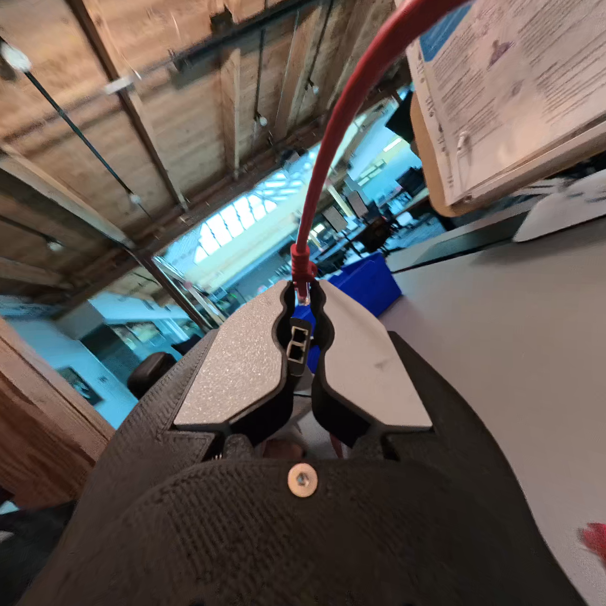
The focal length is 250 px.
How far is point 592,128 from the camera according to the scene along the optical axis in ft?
0.779

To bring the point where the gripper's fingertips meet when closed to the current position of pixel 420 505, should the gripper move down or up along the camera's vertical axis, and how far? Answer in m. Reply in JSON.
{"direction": "down", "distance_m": 0.045}

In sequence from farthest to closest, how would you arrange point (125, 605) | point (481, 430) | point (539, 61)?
point (539, 61) → point (481, 430) → point (125, 605)

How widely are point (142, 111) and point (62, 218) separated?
6.668 feet

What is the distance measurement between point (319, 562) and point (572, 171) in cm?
94.2

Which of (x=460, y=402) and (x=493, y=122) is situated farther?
(x=493, y=122)

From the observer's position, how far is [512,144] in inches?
12.09

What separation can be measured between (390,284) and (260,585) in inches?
20.51

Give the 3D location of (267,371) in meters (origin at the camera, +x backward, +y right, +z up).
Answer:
(-0.078, -0.011, -0.021)

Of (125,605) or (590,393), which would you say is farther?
(590,393)

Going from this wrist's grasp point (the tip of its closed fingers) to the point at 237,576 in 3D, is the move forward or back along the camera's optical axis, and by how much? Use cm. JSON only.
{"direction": "back", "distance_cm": 10.6}

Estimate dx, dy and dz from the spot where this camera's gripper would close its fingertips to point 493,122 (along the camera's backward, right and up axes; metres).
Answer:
(-0.179, 0.243, 0.221)

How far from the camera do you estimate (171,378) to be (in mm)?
75

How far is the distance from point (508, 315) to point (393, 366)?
27.0 cm

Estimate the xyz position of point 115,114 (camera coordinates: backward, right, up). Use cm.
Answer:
(-279.8, -206.5, 207.9)

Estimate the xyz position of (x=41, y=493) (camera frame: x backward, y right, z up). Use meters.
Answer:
(-0.623, -0.642, -0.466)

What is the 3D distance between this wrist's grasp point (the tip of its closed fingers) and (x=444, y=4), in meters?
0.112

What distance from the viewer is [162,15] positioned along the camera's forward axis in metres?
2.318

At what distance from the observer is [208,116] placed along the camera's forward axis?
3760 mm

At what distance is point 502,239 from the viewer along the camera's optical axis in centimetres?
43.2

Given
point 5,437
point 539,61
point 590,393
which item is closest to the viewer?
point 590,393

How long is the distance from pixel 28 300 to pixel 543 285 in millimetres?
6216

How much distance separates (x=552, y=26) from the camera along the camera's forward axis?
0.262 meters

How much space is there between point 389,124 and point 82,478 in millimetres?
2365

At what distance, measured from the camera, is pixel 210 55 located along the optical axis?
246.3 cm

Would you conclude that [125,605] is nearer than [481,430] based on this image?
Yes

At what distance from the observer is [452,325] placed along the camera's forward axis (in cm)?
32.1
